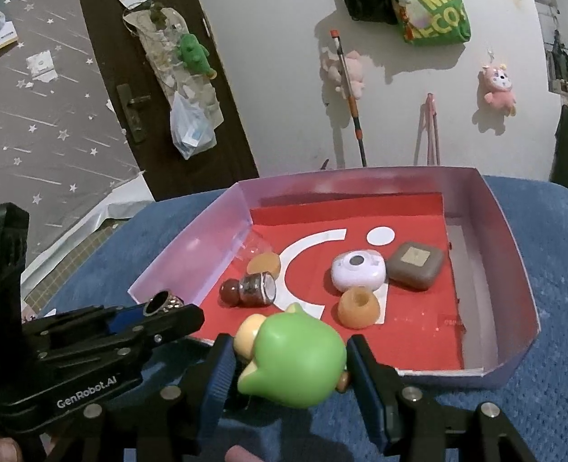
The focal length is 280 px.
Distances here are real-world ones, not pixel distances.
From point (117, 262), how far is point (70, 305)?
0.423 feet

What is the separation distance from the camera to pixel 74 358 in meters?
0.10

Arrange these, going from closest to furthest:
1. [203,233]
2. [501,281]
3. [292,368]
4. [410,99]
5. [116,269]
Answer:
[292,368], [501,281], [203,233], [116,269], [410,99]

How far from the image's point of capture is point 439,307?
19.7 centimetres

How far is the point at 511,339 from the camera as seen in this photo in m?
0.12

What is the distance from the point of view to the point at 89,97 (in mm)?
679

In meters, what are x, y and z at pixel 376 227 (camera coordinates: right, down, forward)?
(0.109, -0.006, 0.314)

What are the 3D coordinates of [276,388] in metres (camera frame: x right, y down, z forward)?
(-0.003, 0.057, 0.089)

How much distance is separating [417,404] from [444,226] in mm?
264

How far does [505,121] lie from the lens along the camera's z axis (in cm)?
98.5

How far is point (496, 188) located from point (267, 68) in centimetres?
135.8

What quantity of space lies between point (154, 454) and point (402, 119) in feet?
4.87

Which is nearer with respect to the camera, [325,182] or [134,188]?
[325,182]

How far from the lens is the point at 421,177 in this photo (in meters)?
0.28

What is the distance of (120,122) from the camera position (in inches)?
33.02

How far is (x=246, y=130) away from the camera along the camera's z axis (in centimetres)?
161.0

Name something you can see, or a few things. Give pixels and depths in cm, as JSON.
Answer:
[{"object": "dark wooden door", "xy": [144, 69], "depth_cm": 92.4}]
